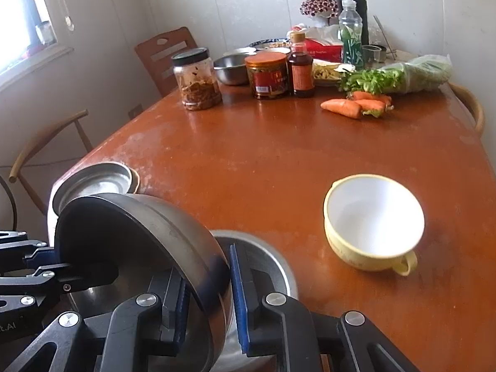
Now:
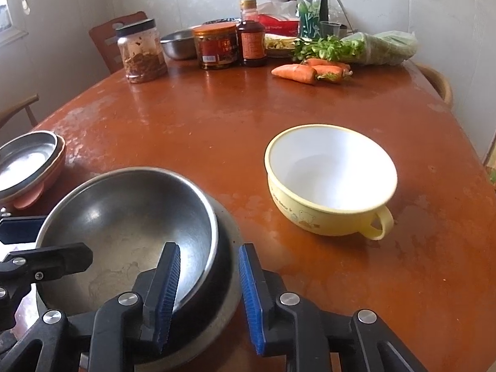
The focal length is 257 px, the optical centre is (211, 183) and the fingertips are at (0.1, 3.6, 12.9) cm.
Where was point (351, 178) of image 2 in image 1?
[388, 223]
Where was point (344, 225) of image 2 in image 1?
[379, 264]
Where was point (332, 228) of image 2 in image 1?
[371, 266]
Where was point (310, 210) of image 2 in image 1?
[356, 255]
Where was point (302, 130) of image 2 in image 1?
[351, 181]
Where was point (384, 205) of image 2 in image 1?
[411, 250]
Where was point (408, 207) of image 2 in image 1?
[432, 244]
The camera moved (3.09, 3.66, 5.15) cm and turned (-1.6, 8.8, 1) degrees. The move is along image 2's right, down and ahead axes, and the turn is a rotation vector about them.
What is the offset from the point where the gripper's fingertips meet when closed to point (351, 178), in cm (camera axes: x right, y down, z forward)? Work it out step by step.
In image 1: (388, 223)
Lens distortion: too large to triangulate
Estimated depth ≈ 21.7 cm
Right of the camera ≈ 13.3 cm
Down from the camera ≈ -0.5 cm
From the fingertips = (right, down, depth) - fingertips = (13.3, -0.5, 21.7) - (0.1, 3.6, 12.9) = (13.2, -4.1, 8.8) cm
Between the fingers? no
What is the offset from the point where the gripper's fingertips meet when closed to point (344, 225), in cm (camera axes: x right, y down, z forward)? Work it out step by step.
In image 1: (379, 264)
Lens distortion: too large to triangulate
Estimated depth ≈ 16.0 cm
Right of the camera ≈ 9.2 cm
Down from the camera ≈ 2.9 cm
From the fingertips = (right, down, depth) - fingertips = (9.2, 2.9, 16.0) - (0.1, 3.6, 12.9) = (9.1, -0.7, 3.1) cm
Between the fingers? no
